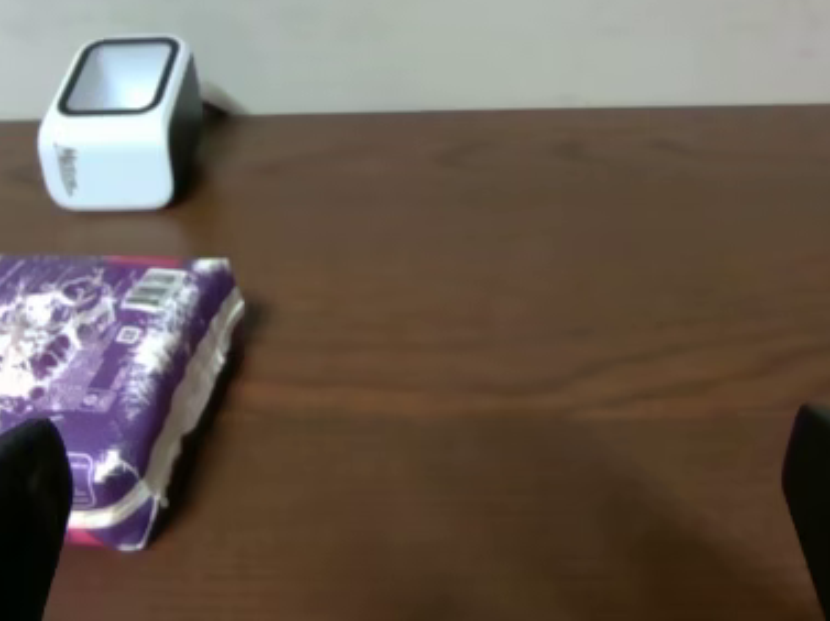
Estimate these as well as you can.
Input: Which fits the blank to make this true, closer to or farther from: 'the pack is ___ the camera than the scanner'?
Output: closer to
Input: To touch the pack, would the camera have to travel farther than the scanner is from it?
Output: no
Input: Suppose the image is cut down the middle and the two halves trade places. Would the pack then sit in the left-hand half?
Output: no
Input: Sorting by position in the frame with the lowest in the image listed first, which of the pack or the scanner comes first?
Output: the pack
